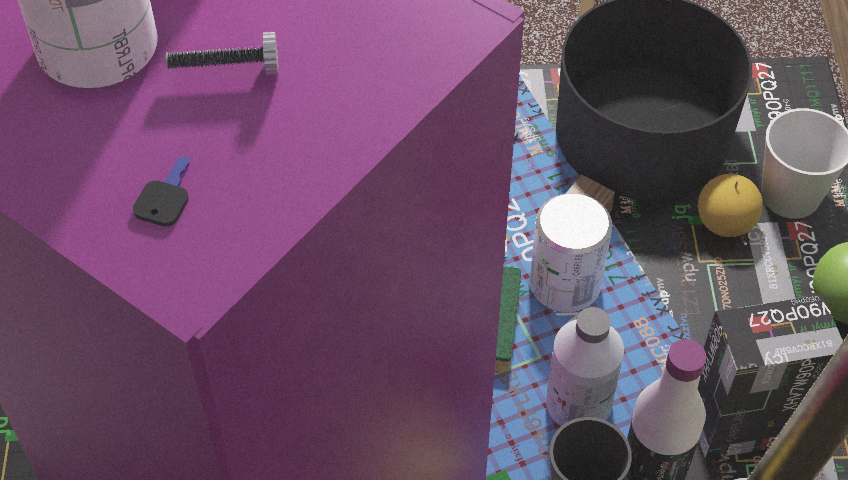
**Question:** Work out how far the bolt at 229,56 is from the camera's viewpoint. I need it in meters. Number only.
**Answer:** 0.8

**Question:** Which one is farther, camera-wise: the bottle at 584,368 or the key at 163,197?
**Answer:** bottle

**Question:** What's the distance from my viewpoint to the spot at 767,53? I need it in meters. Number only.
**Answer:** 2.9

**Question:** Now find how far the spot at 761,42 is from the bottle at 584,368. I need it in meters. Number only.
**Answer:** 1.8

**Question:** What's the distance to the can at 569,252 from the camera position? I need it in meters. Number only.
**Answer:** 1.3

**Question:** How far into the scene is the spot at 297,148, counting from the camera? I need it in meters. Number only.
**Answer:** 0.8

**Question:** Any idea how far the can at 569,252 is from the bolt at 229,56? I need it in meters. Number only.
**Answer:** 0.6

